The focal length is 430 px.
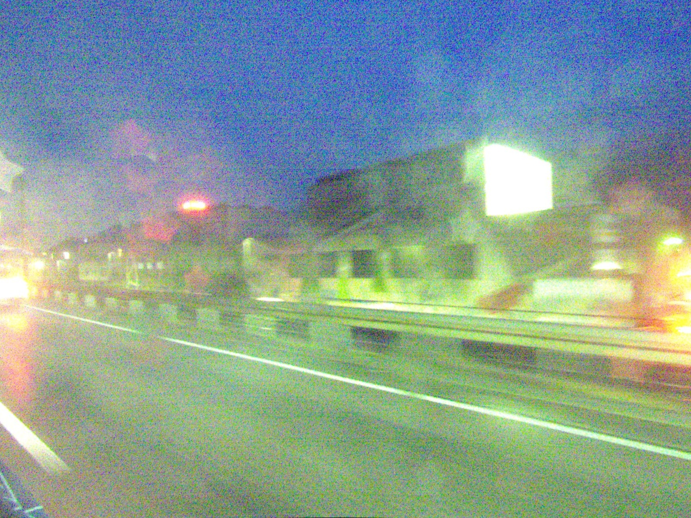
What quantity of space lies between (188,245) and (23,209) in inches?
1086

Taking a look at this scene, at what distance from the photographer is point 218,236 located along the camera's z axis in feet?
197

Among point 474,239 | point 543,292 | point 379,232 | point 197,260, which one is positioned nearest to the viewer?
point 543,292

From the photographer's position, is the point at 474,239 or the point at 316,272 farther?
the point at 316,272

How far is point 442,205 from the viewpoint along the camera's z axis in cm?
3333

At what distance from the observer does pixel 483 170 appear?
30.8 metres

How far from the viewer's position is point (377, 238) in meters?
38.3

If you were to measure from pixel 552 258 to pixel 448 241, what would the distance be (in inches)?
306

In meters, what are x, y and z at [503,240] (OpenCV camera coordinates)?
(10.88, -1.25, 29.84)

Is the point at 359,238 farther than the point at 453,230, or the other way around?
the point at 359,238

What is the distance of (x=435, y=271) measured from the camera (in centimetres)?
3398

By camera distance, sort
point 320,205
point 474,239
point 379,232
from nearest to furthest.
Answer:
point 474,239 → point 379,232 → point 320,205

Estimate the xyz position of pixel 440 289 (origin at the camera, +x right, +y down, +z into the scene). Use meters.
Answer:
(7.39, 2.27, 33.66)

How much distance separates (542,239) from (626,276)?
25.4 ft

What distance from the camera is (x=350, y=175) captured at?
4206 centimetres

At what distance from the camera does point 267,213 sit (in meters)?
62.9

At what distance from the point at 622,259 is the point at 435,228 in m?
12.8

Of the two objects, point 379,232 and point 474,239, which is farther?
point 379,232

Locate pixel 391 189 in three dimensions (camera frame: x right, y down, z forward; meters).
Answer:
(3.94, -5.77, 36.98)

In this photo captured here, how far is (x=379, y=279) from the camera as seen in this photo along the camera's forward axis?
126ft

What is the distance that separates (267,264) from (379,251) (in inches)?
708

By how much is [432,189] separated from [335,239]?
471 inches

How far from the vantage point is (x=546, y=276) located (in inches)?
1094
